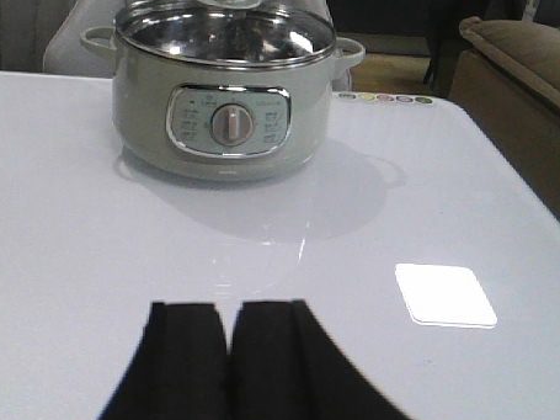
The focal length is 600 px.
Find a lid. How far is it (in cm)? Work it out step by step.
Pixel: (224, 27)
Endpoints: (116, 18), (320, 18)
Apparent size = 320 - 116 = 204 px
True size ≈ 22.4 cm
Depth = focal length * true size / apparent size = 600 * 22.4 / 204 = 65.9 cm
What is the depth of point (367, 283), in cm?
52.0
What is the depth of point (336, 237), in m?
0.578
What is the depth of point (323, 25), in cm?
66.4
